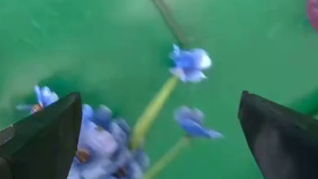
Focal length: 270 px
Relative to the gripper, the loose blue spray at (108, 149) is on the left.
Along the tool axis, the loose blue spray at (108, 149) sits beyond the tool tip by 1 inch.
